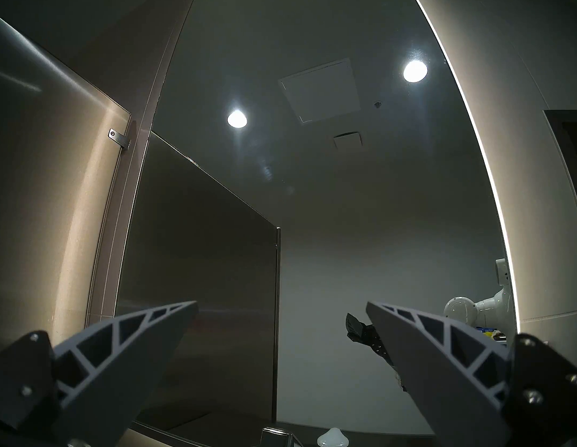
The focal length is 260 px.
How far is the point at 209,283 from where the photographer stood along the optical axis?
948 mm

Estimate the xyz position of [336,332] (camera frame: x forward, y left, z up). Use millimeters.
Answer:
(1954, -380, -841)

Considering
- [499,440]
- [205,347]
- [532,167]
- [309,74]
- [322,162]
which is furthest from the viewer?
[322,162]

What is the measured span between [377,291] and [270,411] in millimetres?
1163

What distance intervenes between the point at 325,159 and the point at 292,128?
45.5 cm

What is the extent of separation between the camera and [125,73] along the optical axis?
0.773 meters

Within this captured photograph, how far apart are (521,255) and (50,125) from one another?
2.977 feet

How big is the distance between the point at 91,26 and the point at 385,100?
190.5 centimetres

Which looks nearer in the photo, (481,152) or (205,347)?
(481,152)

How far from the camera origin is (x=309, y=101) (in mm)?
1911

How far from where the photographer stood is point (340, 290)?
2048 mm

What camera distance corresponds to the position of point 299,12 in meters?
1.434

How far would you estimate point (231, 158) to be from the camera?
2372 millimetres

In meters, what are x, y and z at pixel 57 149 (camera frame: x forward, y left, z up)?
(0.509, 0.527, 0.173)

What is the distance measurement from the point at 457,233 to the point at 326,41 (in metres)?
1.652

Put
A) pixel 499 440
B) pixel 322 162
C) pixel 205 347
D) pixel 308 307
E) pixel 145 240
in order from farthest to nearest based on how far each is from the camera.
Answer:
pixel 322 162 > pixel 308 307 > pixel 205 347 > pixel 145 240 > pixel 499 440

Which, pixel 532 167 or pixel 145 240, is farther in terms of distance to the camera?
pixel 145 240

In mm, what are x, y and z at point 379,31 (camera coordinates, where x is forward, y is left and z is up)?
(1520, -581, 1218)

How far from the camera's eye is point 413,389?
0.078 meters

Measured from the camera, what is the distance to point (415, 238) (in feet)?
6.564

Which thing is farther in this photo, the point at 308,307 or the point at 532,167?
the point at 308,307

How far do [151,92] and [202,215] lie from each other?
44.8 cm

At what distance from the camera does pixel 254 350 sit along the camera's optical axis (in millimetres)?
1172
